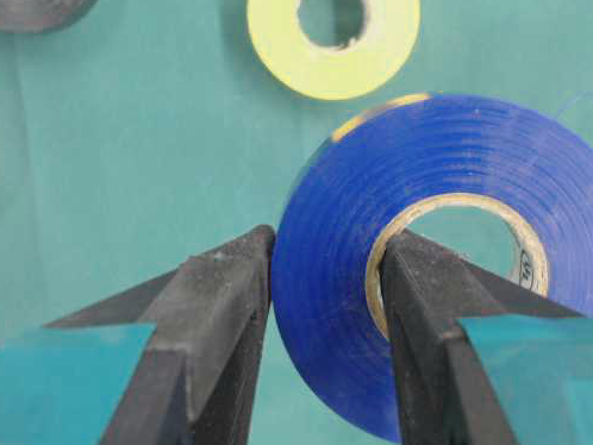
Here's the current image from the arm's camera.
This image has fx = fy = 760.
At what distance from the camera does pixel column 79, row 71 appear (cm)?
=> Approx. 34.9 cm.
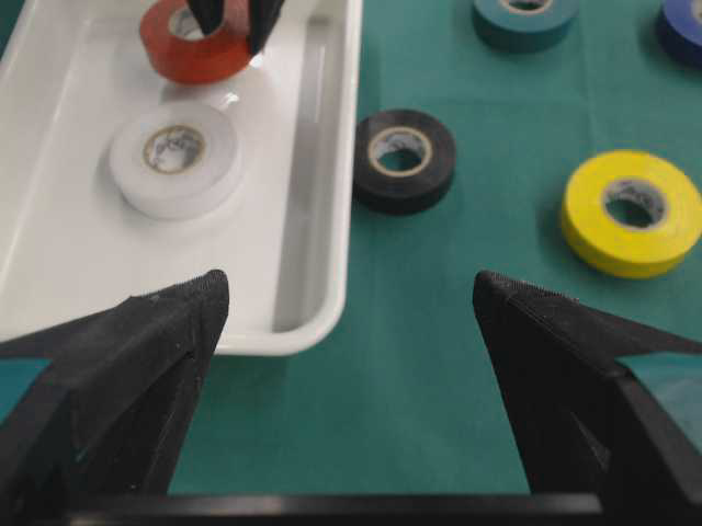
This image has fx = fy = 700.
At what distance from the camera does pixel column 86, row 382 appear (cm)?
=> Approx. 9.3 cm.
